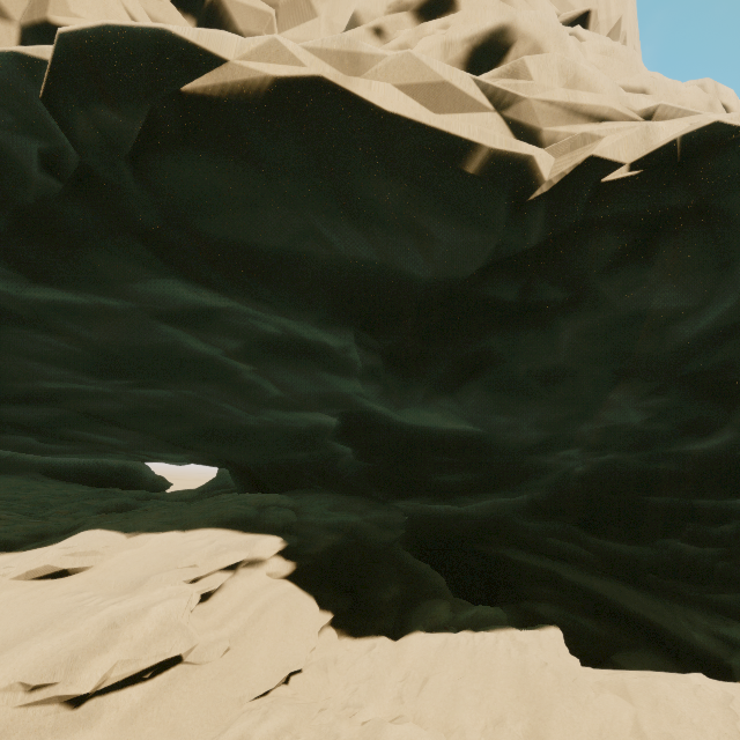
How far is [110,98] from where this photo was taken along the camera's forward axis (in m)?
3.88

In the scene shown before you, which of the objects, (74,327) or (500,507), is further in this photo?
(500,507)

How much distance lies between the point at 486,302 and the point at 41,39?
1301cm

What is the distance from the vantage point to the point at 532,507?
11164 mm

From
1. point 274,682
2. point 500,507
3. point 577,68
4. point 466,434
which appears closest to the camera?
point 274,682

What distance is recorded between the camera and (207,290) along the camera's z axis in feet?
18.7

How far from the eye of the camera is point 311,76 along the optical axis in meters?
3.97

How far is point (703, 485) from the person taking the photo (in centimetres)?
816

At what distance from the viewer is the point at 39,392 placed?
26.3 ft

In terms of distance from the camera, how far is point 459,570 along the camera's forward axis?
13516mm

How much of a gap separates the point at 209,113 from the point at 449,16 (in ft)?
18.4

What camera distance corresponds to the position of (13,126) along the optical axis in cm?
426

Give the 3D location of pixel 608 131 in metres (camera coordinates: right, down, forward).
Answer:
(3.04, -3.04, 4.71)

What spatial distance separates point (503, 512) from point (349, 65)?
13.0m

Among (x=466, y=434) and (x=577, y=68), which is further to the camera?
(x=466, y=434)

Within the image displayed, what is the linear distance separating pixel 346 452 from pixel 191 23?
50.3 ft

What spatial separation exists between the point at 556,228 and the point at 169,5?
591 inches

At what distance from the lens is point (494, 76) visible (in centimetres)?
545

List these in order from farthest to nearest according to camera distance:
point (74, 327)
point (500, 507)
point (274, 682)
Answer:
point (500, 507) → point (74, 327) → point (274, 682)

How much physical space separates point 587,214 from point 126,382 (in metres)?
8.81

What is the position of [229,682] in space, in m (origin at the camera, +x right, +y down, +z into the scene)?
(-1.68, 3.73, 4.42)

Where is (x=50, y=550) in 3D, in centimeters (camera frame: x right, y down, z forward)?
(-448, 254, 519)

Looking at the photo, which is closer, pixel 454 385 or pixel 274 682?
pixel 274 682
